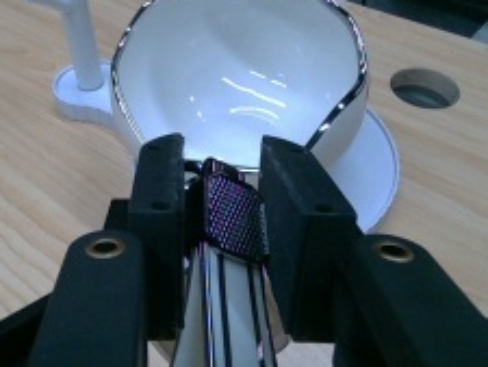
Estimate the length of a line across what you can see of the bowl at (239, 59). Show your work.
True size ≈ 12.9 cm
Edge pixels: (111, 69), (365, 69)
Size in the image = 365 − 111 = 254 px
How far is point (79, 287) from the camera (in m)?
0.06
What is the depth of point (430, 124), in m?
0.33
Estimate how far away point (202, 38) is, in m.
0.30
